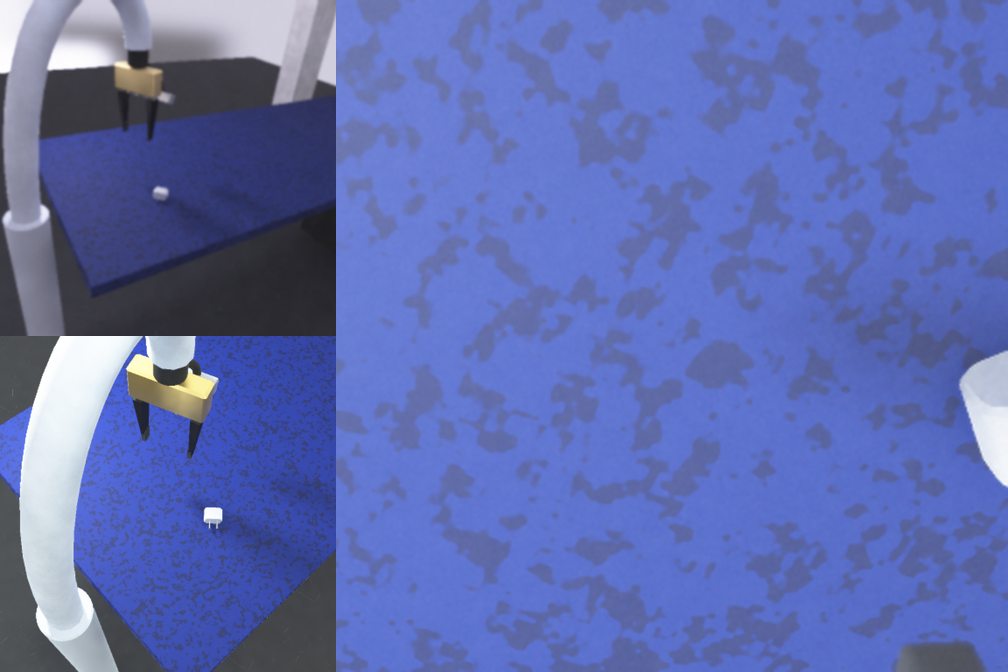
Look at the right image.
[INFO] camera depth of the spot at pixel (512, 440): 21.9 cm
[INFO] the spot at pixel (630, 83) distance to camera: 18.9 cm
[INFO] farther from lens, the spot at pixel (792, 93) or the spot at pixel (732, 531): The spot at pixel (732, 531)
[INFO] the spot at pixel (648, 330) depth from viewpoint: 21.2 cm
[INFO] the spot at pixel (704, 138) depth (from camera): 19.6 cm
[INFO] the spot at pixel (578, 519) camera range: 23.0 cm
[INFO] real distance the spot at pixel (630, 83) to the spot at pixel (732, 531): 10.8 cm
